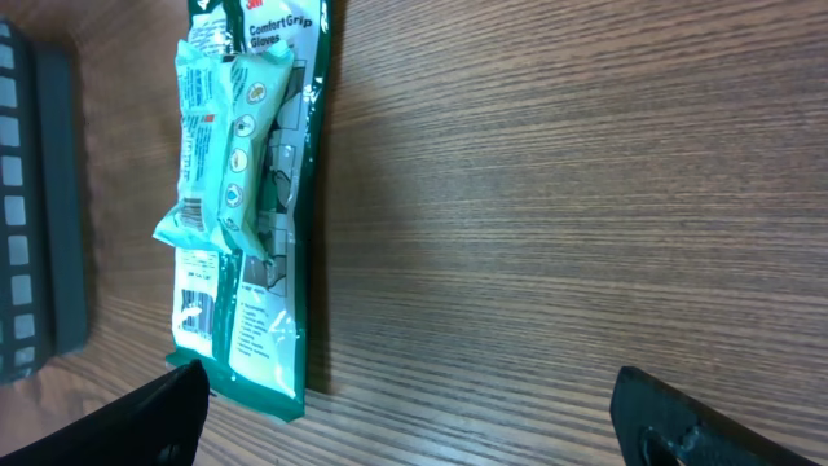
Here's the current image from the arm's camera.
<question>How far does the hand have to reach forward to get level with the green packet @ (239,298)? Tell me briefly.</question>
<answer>Still 0.157m.</answer>
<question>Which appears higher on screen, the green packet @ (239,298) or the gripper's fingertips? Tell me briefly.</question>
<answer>In the photo, the green packet @ (239,298) appears higher than the gripper's fingertips.</answer>
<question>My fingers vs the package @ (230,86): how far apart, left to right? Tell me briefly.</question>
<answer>About 0.100m to the left, I think.</answer>
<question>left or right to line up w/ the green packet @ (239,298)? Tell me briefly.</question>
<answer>Left, no doubt.</answer>
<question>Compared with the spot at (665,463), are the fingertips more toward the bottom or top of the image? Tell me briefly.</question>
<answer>The fingertips are nearer the top of the image than the spot at (665,463).</answer>
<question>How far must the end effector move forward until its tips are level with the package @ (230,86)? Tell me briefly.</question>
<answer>The package @ (230,86): 0.172m.</answer>
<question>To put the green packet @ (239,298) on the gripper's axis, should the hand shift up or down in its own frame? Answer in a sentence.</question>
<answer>You'd move down.</answer>
